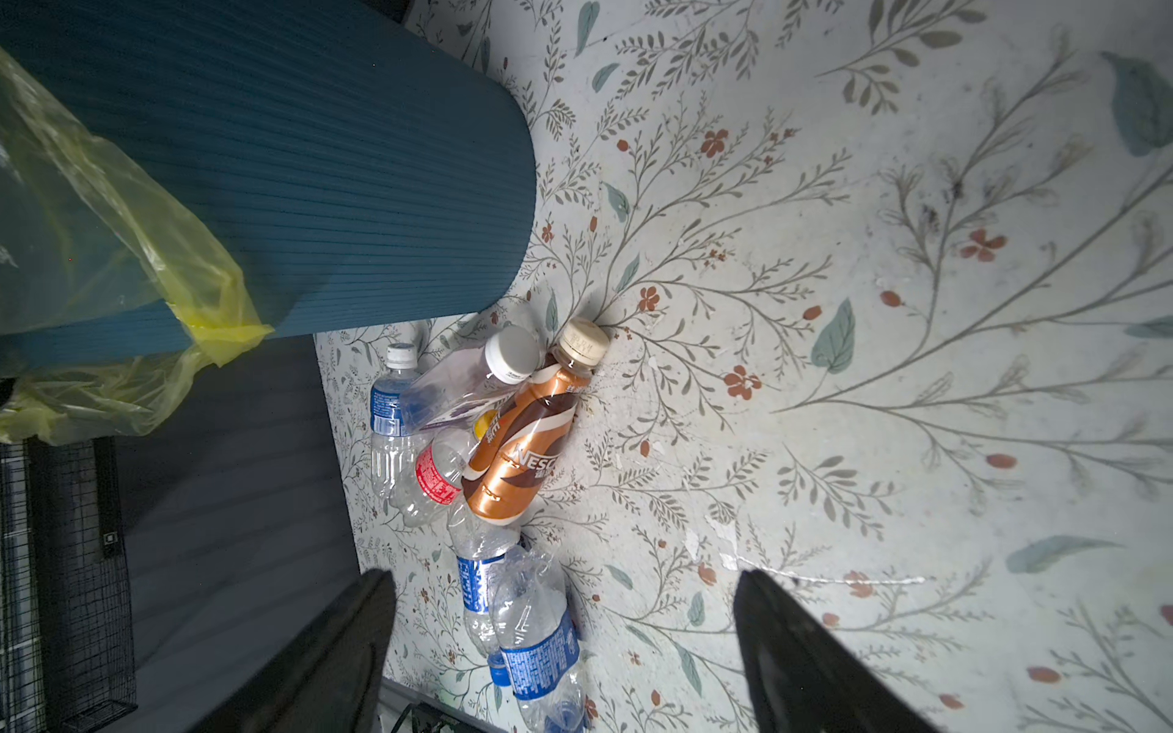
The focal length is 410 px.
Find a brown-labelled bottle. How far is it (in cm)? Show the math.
Pixel: (511, 464)
Edges: (480, 516), (595, 324)
Size in the image = sqrt((595 - 480)^2 + (516 - 324)^2) = 224 px
Real size ≈ 16.4 cm
Depth = focal length * real size / size in the image = 410 * 16.4 / 224 = 30.0 cm
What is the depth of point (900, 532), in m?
0.186
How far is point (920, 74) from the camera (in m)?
0.168
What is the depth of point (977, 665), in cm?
17.1
